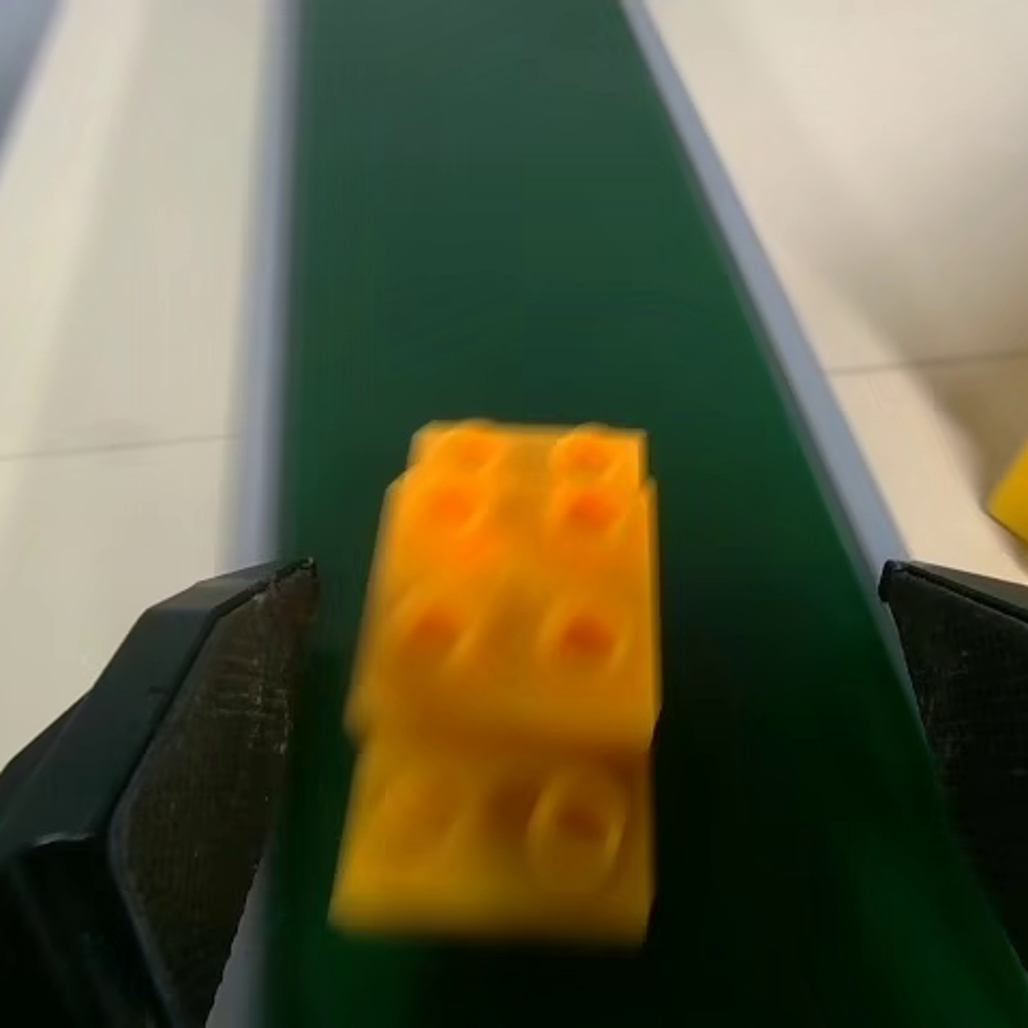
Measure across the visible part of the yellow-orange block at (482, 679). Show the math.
True size ≈ 3.1 cm
Endpoints: (357, 673), (659, 688)
Size in pixels = √((659 - 357)² + (688 - 673)²) = 302 px
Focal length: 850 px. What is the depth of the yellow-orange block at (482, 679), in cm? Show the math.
Distance from the camera = focal length · true size / size in pixels = 850 · 3.1 / 302 = 8.7 cm
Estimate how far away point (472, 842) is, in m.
0.082
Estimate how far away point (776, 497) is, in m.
0.120
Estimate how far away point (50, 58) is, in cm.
32.9
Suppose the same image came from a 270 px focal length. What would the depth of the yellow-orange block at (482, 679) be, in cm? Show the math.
Distance from the camera = focal length · true size / size in pixels = 270 · 3.1 / 302 = 2.8 cm
